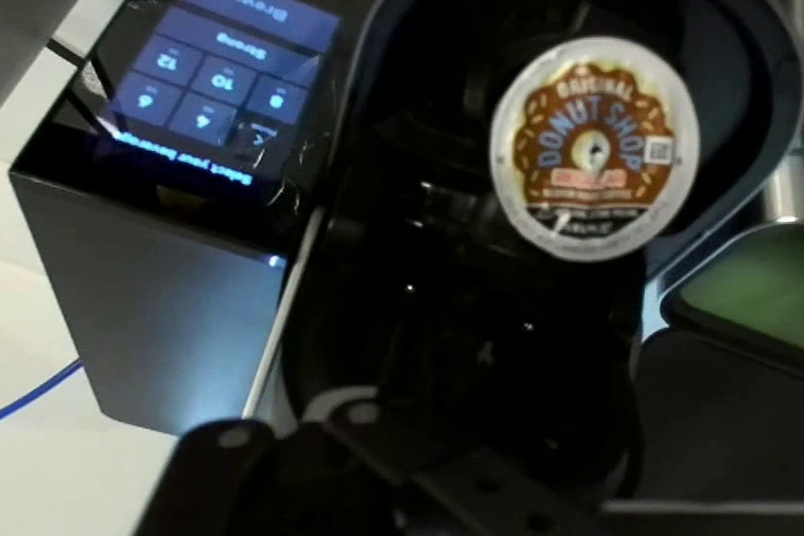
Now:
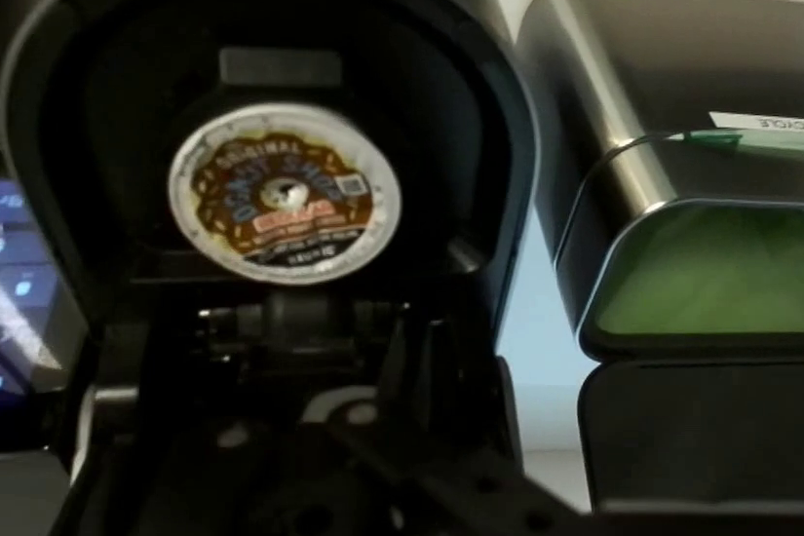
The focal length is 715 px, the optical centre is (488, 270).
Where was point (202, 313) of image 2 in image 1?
[424, 184]
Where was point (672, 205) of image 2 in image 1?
[802, 223]
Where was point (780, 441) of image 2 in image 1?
[792, 450]
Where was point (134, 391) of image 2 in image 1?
[360, 230]
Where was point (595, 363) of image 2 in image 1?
[665, 325]
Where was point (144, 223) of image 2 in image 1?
[423, 100]
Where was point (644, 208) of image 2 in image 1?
[777, 216]
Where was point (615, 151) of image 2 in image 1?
hidden
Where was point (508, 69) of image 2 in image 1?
[797, 104]
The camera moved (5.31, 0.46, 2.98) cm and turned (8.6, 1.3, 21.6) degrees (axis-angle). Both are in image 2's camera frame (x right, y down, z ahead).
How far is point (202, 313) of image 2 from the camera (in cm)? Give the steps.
Match in image 1: (424, 184)
Lens distortion: small
With the camera's turn undone = (424, 184) rotated by (-8.6, -1.3, -21.6) degrees = (401, 322)
Disparity in x = 401 - 202 = 199 px
Pixels from centre = 401 - 488 = -87 px
Depth = (focal length * move right - pixels from centre * move ahead) / disparity = (715 * 5.31 - (-87) * 2.98) / 199 = (3796.65 - (-259.26)) / 199 = 4055.91 / 199 = 20.4 cm
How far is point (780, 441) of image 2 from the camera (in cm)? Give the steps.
Match in image 1: (792, 450)
Lens distortion: small
With the camera's turn undone = (792, 450) rotated by (-8.6, -1.3, -21.6) degrees = (850, 436)
Disparity in x = 850 - 780 = 70 px
Pixels from centre = 850 - 488 = 362 px
Depth = (focal length * move right - pixels from centre * move ahead) / disparity = (715 * 5.31 - 362 * 2.98) / 70 = (3796.65 - 1078.76) / 70 = 2717.89 / 70 = 38.8 cm
